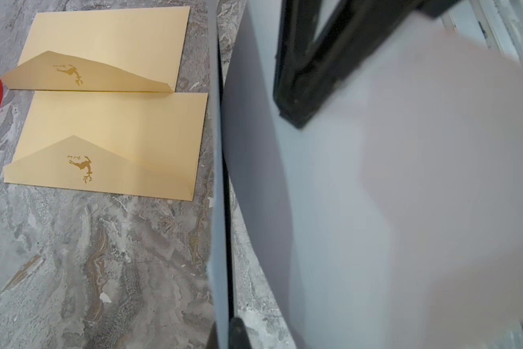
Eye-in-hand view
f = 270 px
Q1. Can the hand, opened 0.07 m, get around the envelope at x=107, y=142?
(A) No (B) Yes
A1. A

